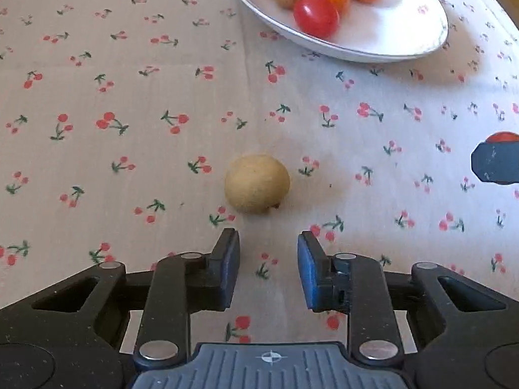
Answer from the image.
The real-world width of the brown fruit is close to 3.1 cm.
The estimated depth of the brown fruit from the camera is 17.0 cm.
